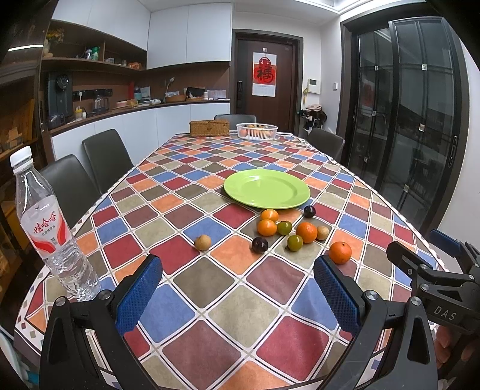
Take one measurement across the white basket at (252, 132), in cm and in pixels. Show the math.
True size ≈ 23.3 cm
Opposite edges: (237, 131), (276, 132)
Size in the image = √((276 − 237)² + (132 − 131)²) = 39 px
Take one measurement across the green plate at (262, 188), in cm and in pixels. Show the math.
True size ≈ 21.8 cm
Opposite edges: (223, 184), (309, 193)
Size in the image = √((309 − 223)² + (193 − 184)²) = 86 px
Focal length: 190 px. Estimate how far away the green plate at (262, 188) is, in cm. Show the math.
Distance = focal length × true size ÷ size in the image = 190 × 21.8 ÷ 86 = 48.2 cm
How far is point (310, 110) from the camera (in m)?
2.035
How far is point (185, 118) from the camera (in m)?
1.955
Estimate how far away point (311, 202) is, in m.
0.435
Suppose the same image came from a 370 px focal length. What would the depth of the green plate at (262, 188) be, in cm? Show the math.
Distance = focal length × true size ÷ size in the image = 370 × 21.8 ÷ 86 = 93.8 cm
